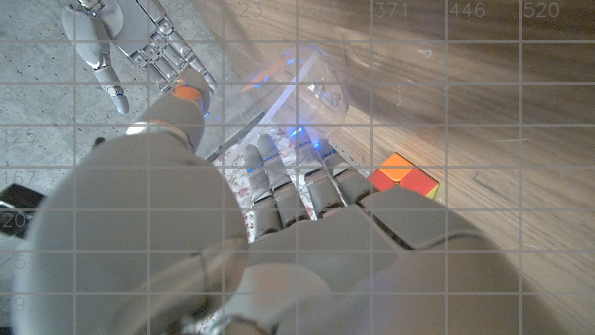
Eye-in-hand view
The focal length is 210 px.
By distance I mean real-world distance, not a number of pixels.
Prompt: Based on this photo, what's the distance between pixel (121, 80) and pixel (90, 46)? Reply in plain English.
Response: About 56.1 centimetres.

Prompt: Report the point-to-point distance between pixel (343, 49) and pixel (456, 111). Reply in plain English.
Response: Around 10.1 centimetres, point to point.

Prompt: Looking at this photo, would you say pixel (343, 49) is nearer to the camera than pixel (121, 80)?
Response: yes

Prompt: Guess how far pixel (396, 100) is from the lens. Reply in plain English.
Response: Its depth is about 16.8 centimetres.

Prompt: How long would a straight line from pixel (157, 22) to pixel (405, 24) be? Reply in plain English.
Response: Approximately 34.3 centimetres.

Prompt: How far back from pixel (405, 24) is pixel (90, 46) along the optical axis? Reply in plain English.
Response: Around 15.4 centimetres deeper.

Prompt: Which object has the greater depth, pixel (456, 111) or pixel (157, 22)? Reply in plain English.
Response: Probably pixel (157, 22).

